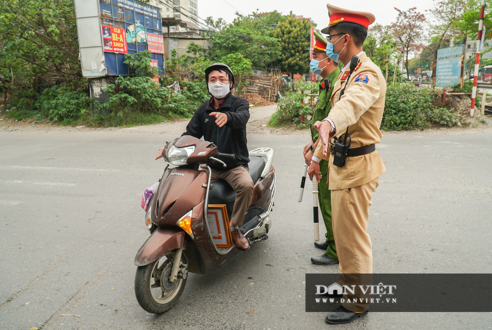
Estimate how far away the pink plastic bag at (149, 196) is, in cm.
284.8
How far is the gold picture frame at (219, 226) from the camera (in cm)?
275.2
